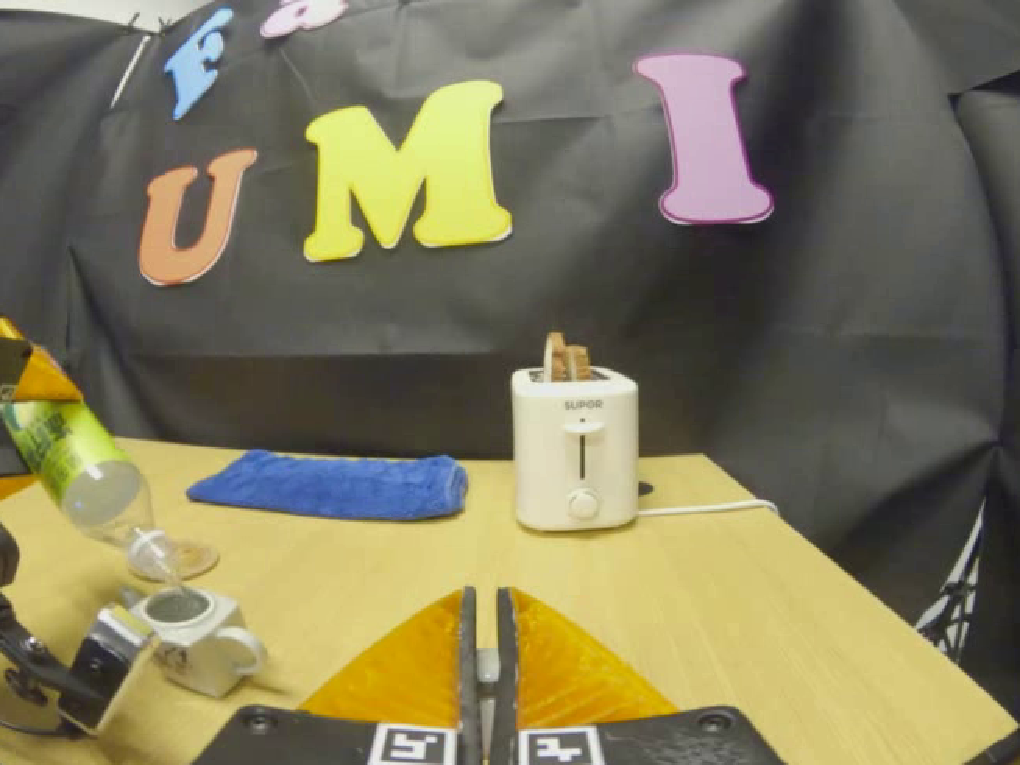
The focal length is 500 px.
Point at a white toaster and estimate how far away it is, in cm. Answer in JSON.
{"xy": [576, 441], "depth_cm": 45.8}
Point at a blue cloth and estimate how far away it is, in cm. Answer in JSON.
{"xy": [320, 488], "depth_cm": 57.4}
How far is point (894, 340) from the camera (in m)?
0.52
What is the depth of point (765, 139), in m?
0.53
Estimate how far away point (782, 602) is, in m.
0.28
